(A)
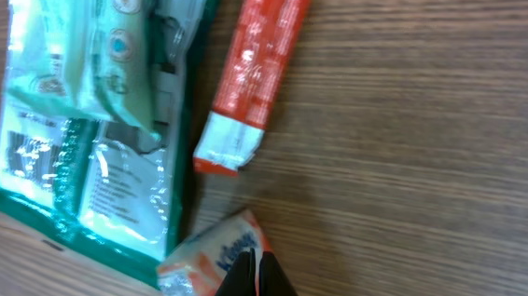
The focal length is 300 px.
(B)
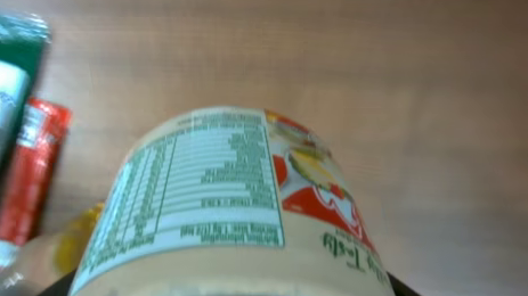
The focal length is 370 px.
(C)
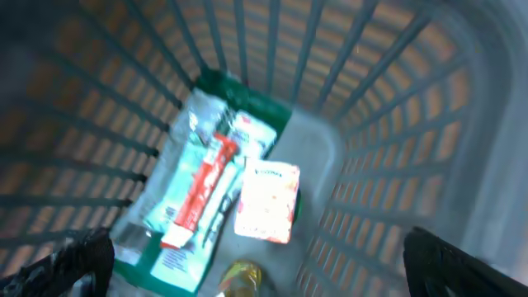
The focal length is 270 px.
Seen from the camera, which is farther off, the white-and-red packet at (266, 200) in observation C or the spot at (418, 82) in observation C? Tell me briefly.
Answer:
The white-and-red packet at (266, 200) in observation C is further away.
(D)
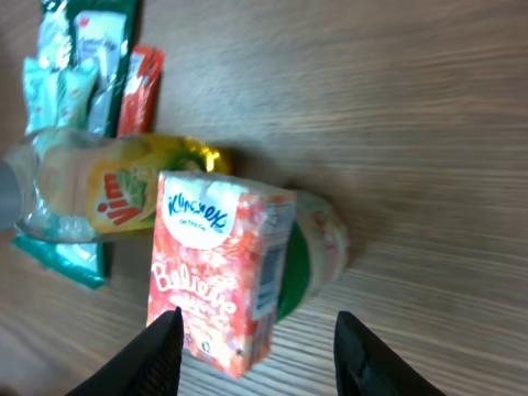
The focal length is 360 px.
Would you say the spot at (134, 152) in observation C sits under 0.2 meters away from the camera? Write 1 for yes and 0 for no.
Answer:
0
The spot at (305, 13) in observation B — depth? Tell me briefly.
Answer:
That's 0.314 meters.
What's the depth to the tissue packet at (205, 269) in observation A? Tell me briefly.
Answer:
Estimated at 0.111 meters.
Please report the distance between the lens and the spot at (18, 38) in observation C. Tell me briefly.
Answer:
0.165 meters.
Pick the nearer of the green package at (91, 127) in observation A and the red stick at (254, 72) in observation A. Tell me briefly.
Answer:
It's the red stick.
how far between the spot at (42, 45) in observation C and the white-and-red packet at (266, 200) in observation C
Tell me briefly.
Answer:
Close to 0.202 meters.
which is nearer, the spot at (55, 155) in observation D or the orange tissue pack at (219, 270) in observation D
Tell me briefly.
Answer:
The orange tissue pack at (219, 270) in observation D, by the look of it.
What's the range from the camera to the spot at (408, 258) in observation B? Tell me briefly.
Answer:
Approximately 0.329 meters.
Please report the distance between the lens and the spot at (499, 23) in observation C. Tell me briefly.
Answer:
Roughly 0.142 meters from the viewpoint.
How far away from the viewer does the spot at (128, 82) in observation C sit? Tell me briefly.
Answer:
The depth is 0.259 meters.
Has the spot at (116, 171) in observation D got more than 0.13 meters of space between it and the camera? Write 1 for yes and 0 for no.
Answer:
1
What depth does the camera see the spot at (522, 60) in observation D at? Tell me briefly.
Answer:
About 0.169 meters.
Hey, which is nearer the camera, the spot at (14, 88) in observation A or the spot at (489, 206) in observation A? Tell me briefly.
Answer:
The spot at (489, 206) in observation A is closer to the camera.
